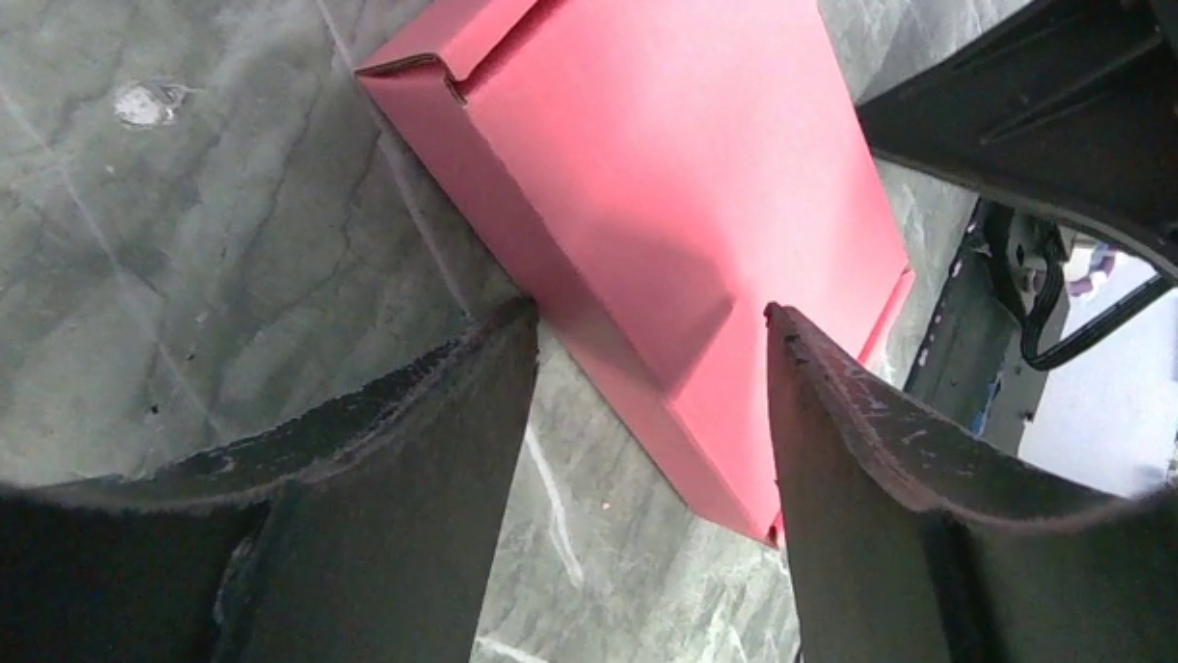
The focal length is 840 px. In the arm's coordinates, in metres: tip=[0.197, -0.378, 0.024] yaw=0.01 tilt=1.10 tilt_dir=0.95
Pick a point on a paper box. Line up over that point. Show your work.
Paper box: at (608, 89)
Where the gripper would land: (636, 316)
Error right in the image ≈ -0.016 m
Error up in the image ≈ 0.038 m
Image right, in the arm's axes = (cos(yaw), sin(yaw)) = (cos(0.01), sin(0.01)) = (1.000, 0.010)
Image up, in the arm's axes = (-sin(yaw), cos(yaw)) = (-0.010, 1.000)
Move = error right × image right + error up × image up = -0.016 × (1.000, 0.010) + 0.038 × (-0.010, 1.000) = (-0.016, 0.038) m
Goal = tip + move = (0.197, -0.378) + (-0.016, 0.038) = (0.181, -0.340) m
Length of the move = √((-0.016)² + 0.038²) = 0.041 m
Lined up before the move (within 0.02 m)? 0.041 ≥ 0.02, so no
